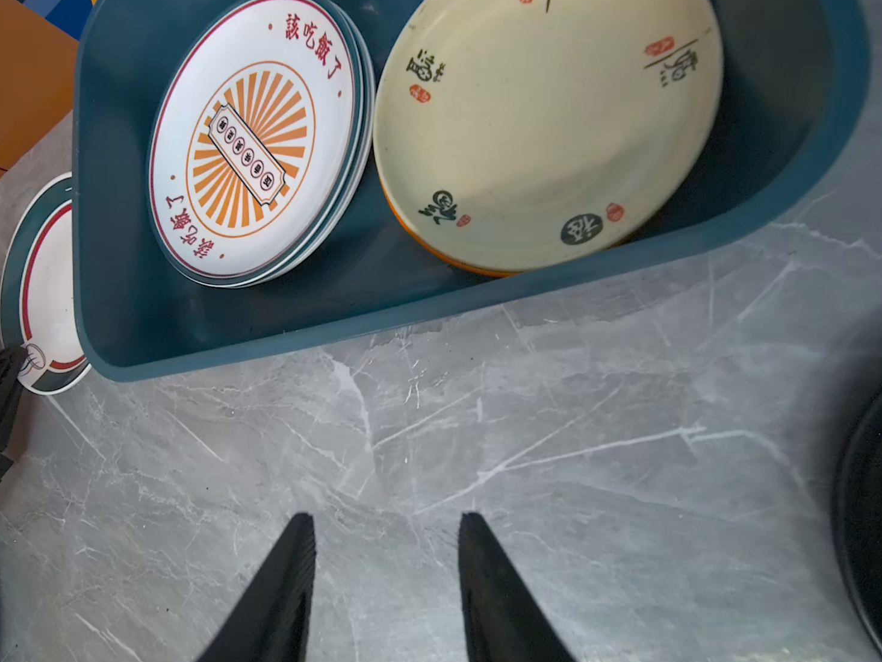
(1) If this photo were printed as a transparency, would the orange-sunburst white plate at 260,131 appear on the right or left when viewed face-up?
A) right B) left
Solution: B
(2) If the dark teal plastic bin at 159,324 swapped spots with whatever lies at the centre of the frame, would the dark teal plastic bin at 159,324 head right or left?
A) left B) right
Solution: B
